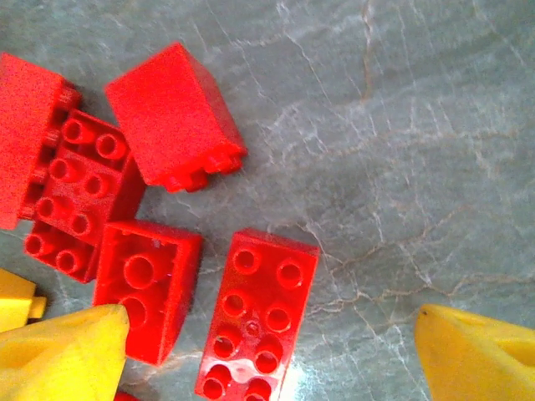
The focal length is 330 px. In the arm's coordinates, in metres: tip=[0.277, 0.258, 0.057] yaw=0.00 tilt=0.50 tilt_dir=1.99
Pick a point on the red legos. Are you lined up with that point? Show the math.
Red legos: pixel (255, 317)
Where the gripper would land: (284, 299)
Offset right in the image ≈ -0.010 m
Offset up in the image ≈ -0.008 m
Image right, in the arm's axes = (cos(yaw), sin(yaw)) = (cos(0.00), sin(0.00)) = (1.000, 0.000)
Image up, in the arm's axes = (-sin(yaw), cos(yaw)) = (0.000, 1.000)
Move = offset right × image right + offset up × image up = -0.010 × (1.000, 0.000) + (-0.008) × (0.000, 1.000) = (-0.010, -0.008) m
Goal = tip + move = (0.277, 0.258) + (-0.010, -0.008) = (0.267, 0.250) m
Length of the move = √((-0.010)² + (-0.008)²) = 0.013 m
Lined up (within 0.02 m)? 0.013 < 0.02, so yes
